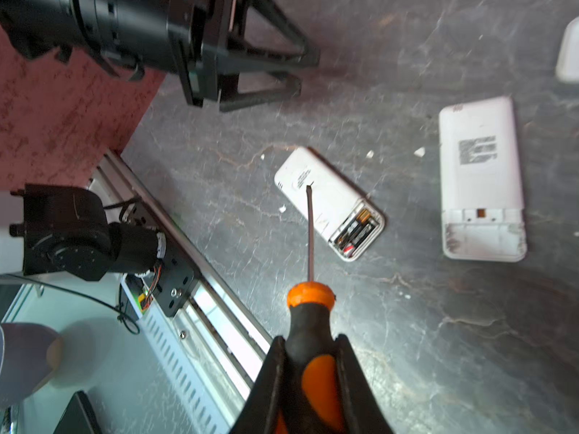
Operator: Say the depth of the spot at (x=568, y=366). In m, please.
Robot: 0.154m
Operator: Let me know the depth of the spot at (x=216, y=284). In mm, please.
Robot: 322mm
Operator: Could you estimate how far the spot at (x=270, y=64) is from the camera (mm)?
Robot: 175mm
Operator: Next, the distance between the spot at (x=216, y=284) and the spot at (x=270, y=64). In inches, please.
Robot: 9.7in
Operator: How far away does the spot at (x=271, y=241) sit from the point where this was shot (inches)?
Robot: 11.6in
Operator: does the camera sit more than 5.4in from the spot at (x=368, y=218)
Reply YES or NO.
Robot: YES
